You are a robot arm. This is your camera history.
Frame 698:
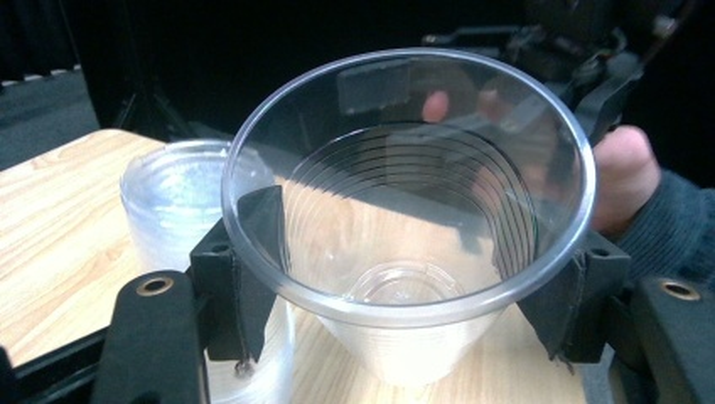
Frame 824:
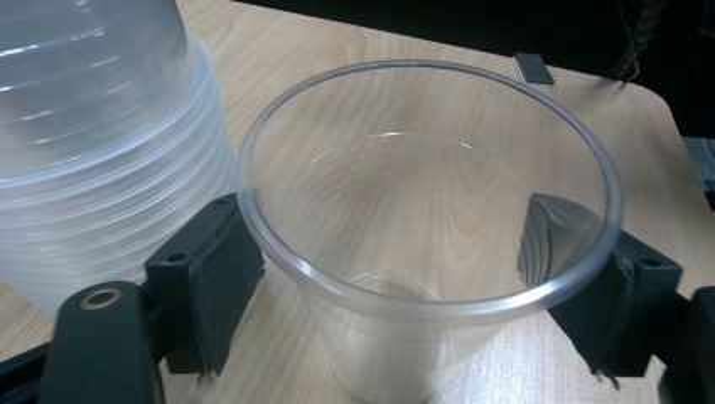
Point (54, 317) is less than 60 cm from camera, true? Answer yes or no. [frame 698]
yes
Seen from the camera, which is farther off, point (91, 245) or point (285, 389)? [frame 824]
point (285, 389)
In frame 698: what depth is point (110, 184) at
40.3 cm
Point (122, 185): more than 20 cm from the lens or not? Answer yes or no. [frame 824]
no
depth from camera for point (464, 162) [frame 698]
11.0 cm
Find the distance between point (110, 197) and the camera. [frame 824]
7.6 cm
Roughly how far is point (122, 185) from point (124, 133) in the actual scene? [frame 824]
1.1 cm
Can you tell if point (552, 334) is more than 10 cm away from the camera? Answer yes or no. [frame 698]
no
